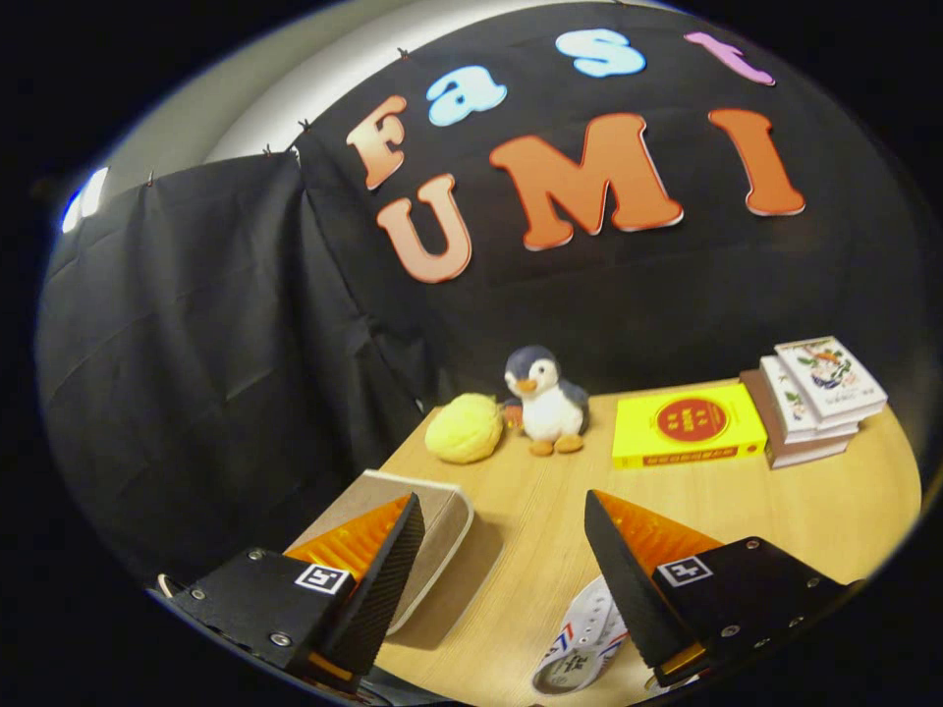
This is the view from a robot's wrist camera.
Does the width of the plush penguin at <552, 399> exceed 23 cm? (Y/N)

N

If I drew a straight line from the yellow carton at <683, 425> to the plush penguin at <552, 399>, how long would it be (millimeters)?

250 mm

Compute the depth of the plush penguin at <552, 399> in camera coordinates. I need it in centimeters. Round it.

60 cm

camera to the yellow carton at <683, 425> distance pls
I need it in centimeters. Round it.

49 cm

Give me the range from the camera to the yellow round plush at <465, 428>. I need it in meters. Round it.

0.63 m

